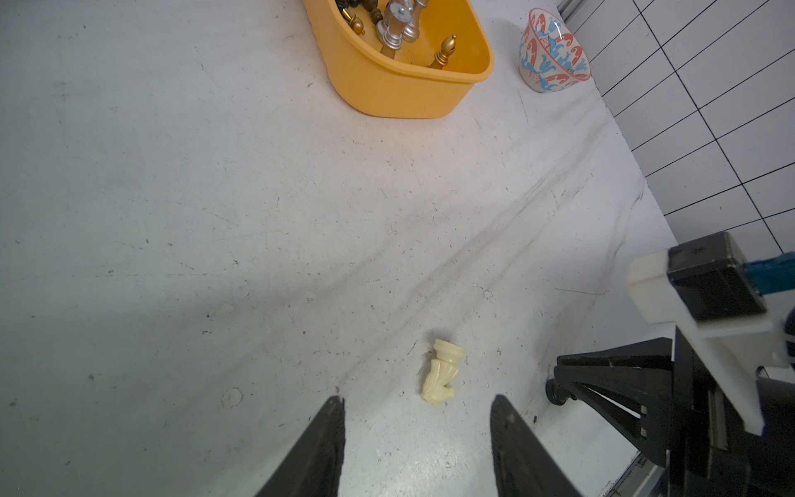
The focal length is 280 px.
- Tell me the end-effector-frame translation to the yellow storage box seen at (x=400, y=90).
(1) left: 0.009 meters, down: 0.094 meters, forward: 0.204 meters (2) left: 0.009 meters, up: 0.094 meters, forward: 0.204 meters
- 2
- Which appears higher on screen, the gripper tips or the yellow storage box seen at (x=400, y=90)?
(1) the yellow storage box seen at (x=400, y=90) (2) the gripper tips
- 1
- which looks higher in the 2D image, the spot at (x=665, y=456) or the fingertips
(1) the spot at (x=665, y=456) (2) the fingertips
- 2
